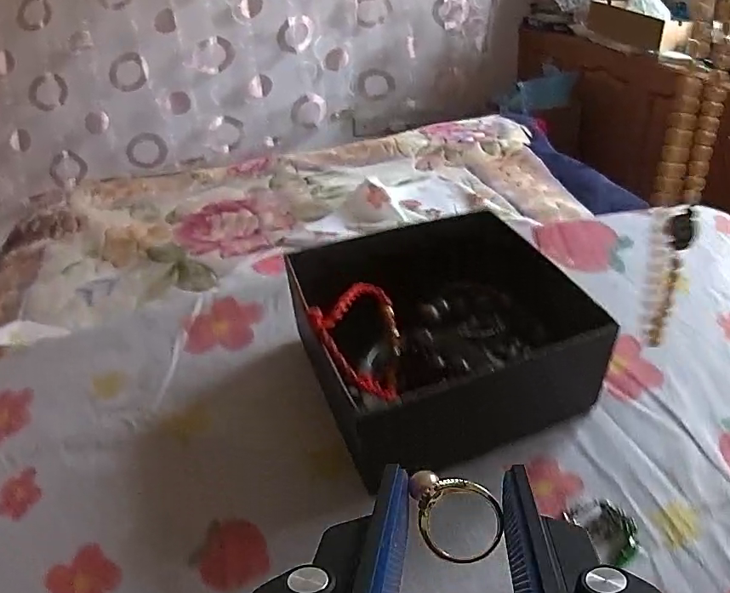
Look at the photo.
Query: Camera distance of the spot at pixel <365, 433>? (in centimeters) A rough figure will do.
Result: It's 20 cm away.
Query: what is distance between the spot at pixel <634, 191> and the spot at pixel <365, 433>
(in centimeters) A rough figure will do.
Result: About 177 cm, straight-line.
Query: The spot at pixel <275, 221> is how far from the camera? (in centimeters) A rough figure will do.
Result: Close to 106 cm.
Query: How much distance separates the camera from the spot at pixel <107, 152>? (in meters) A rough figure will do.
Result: Maybe 1.83 m.
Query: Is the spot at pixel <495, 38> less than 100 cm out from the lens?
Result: No.
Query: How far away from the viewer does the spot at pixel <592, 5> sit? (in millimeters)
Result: I'd say 1603 mm.
